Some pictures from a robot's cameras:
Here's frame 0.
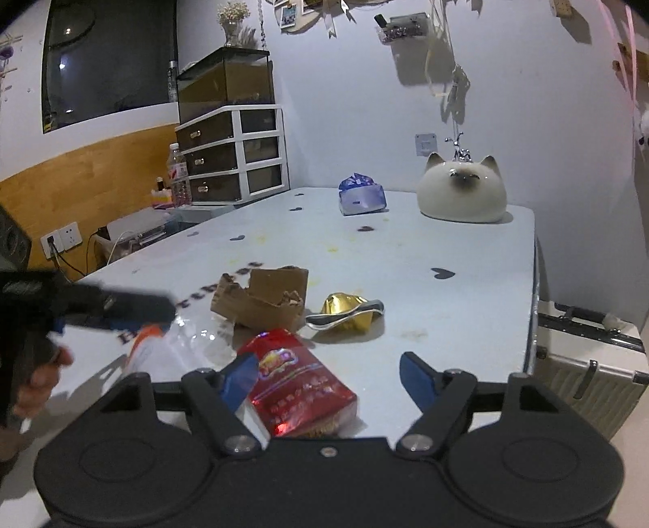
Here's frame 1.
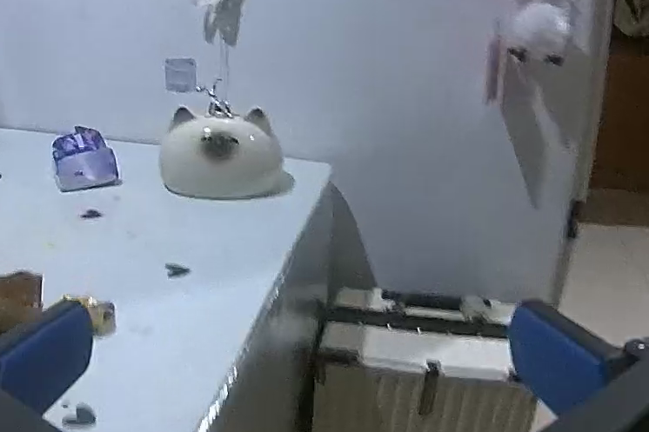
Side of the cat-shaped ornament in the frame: left.
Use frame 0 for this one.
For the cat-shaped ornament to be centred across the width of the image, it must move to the left.
